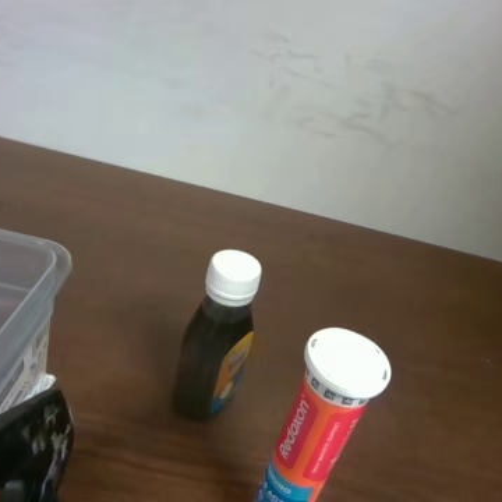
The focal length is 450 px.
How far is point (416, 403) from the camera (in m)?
0.364
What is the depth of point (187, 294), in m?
0.407
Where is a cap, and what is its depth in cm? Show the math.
Location: (233, 269)
Opposite edges: (226, 304), (239, 251)
Size in pixels = sqrt((239 - 226)^2 + (304 - 251)^2) = 55 px
Real size: about 3.2 cm
Depth = focal length * real size / size in pixels = 450 * 3.2 / 55 = 26.2 cm
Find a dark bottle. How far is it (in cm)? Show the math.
Location: (218, 336)
Opposite edges: (187, 326), (250, 345)
Size in pixels = sqrt((250 - 187)^2 + (345 - 326)^2) = 66 px
Real size: about 4.0 cm
Depth = focal length * real size / size in pixels = 450 * 4.0 / 66 = 27.3 cm
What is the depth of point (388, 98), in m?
0.567
